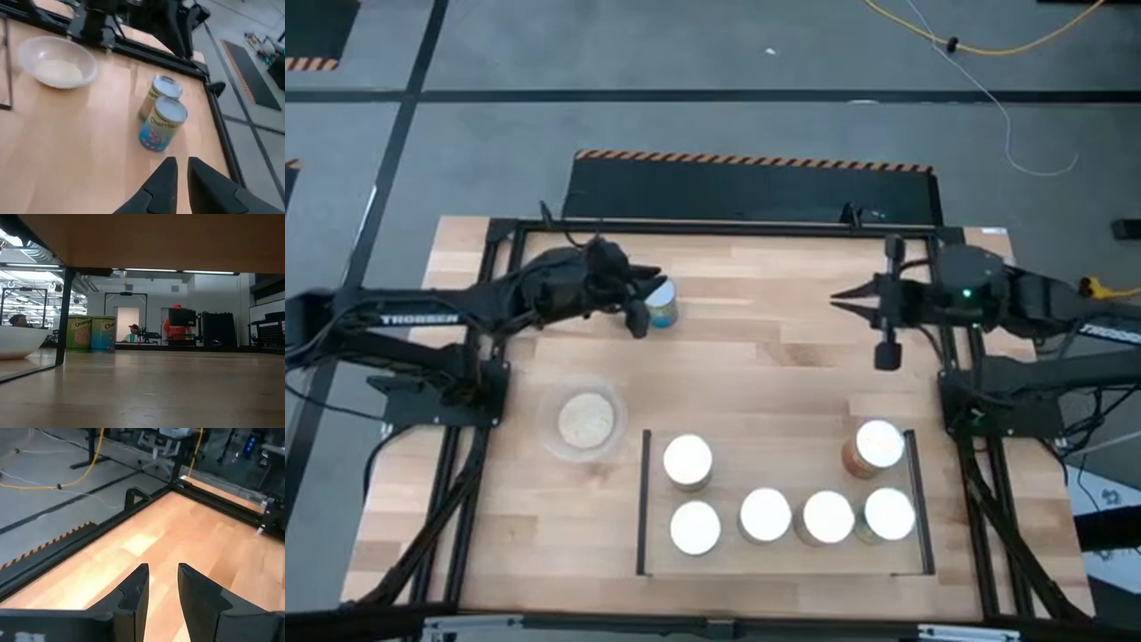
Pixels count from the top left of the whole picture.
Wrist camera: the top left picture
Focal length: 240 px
With a tolerance of 20 mm, is the gripper pointed at the greenish can at x=160, y=90?
Answer:
No
Within 40 mm, is the end effector aimed at the blue-labelled can at x=162, y=126?
Answer:
No
How far does the arm still need to advance before the fingertips are even with the greenish can at x=160, y=90?
Answer:
About 387 mm
